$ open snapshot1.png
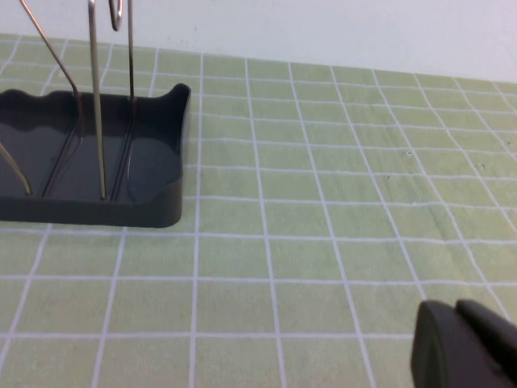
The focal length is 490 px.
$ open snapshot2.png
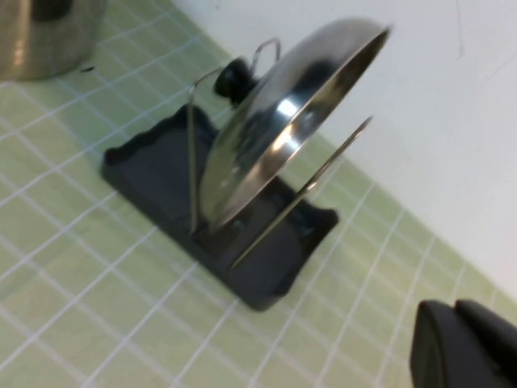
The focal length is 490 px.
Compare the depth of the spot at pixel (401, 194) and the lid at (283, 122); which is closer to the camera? lid at (283, 122)
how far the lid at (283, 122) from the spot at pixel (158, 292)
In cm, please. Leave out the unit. 18.5
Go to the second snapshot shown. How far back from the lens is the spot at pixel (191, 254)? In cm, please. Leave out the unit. 42.5
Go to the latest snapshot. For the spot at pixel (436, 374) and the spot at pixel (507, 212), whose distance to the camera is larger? spot at pixel (507, 212)
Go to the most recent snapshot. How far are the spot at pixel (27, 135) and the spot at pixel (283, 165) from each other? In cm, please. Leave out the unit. 23.1
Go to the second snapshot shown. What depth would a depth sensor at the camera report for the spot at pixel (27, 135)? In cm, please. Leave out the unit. 42.6
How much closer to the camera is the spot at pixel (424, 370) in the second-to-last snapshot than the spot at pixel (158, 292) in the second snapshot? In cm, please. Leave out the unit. 28.9
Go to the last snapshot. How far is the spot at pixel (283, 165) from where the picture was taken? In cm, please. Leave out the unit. 48.1
